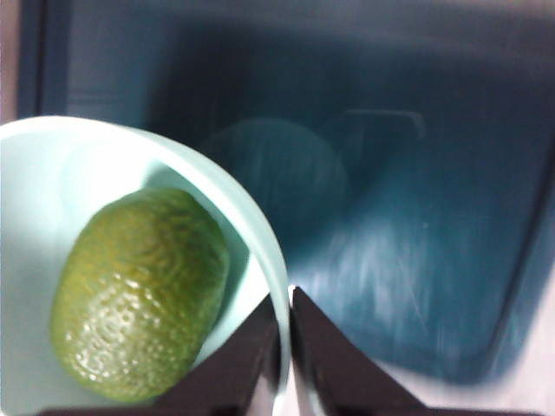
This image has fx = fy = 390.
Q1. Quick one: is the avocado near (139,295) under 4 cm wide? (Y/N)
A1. N.

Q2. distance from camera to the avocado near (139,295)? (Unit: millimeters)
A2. Approx. 113 mm.

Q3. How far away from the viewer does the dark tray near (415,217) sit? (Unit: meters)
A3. Approx. 0.175 m.

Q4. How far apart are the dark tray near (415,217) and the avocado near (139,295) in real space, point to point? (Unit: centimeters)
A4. Approx. 12.0 cm.

